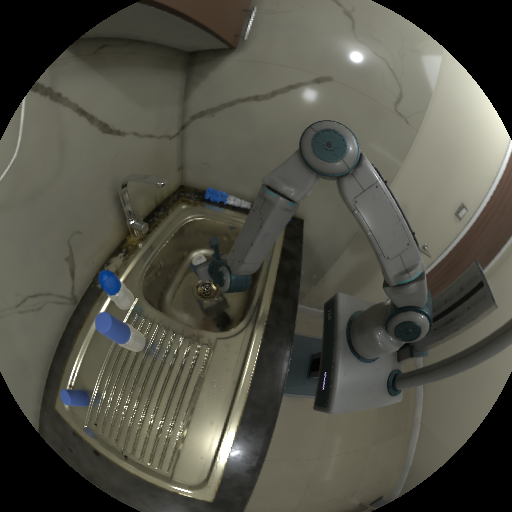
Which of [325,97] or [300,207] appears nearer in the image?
[325,97]

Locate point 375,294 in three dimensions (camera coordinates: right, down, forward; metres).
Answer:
(0.880, 0.283, 1.008)

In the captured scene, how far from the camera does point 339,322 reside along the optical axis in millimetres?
396

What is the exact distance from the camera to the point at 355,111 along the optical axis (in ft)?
1.15

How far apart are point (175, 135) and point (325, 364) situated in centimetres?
95.0

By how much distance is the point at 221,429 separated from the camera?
0.728 feet

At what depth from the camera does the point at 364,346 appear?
31.4cm

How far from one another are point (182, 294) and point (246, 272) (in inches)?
14.49

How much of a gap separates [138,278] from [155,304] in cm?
11.6

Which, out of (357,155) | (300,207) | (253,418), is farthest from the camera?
(300,207)

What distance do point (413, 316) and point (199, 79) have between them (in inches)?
37.08

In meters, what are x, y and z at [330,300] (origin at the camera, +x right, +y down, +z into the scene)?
(0.234, 0.140, 0.484)

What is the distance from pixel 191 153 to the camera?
0.61 metres

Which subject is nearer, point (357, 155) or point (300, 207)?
point (357, 155)

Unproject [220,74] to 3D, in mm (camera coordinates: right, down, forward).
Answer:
(-126, -647, 341)

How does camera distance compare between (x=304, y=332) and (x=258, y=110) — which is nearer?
(x=258, y=110)

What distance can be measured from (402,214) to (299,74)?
0.54m

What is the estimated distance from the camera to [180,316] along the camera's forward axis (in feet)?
1.80

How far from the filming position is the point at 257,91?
1.262 ft

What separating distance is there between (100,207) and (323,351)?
75.9cm

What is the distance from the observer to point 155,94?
0.29 meters

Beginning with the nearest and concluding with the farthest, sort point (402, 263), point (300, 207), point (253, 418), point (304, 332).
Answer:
point (402, 263) → point (253, 418) → point (300, 207) → point (304, 332)

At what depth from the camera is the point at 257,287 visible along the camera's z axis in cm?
48.7
